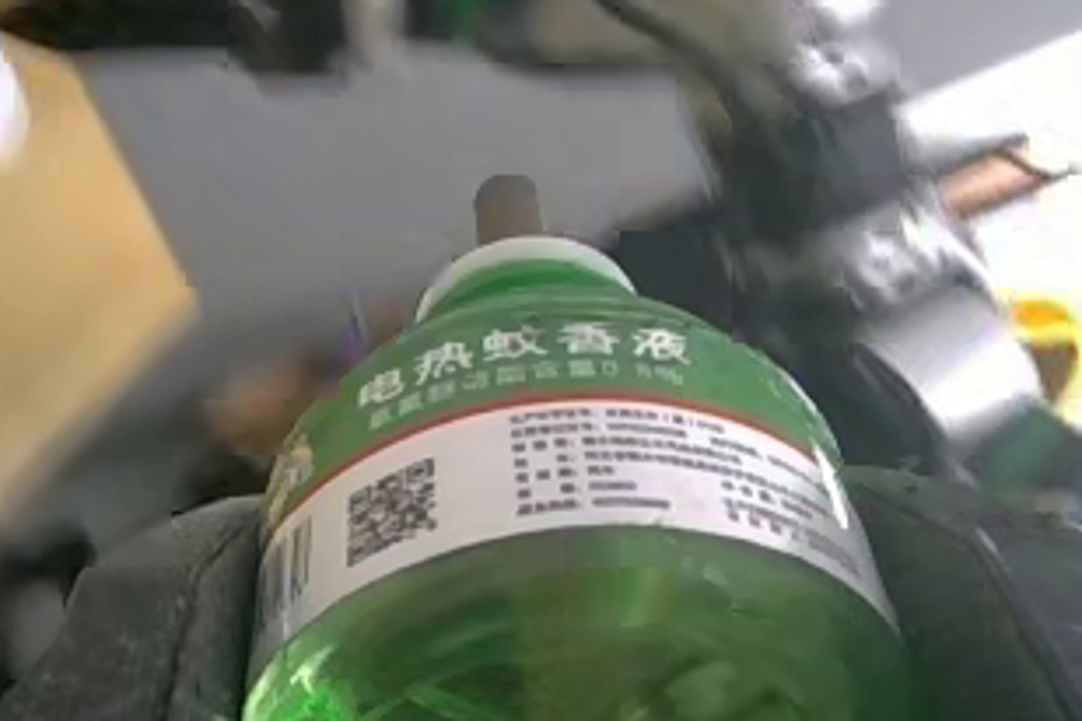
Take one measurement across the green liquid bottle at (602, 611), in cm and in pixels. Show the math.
Real size ≈ 3.8 cm
Edges: (259, 578), (896, 640)
Apparent size = √((896 - 259)² + (640 - 578)²) = 640 px
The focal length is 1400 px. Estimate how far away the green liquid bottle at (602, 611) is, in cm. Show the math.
Depth = focal length · real size / apparent size = 1400 · 3.8 / 640 = 8.3 cm
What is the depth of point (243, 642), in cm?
9.0
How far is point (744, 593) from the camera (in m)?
0.08
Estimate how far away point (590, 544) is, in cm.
7.6
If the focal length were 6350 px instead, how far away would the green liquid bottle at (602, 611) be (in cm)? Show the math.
Depth = focal length · real size / apparent size = 6350 · 3.8 / 640 = 37.7 cm
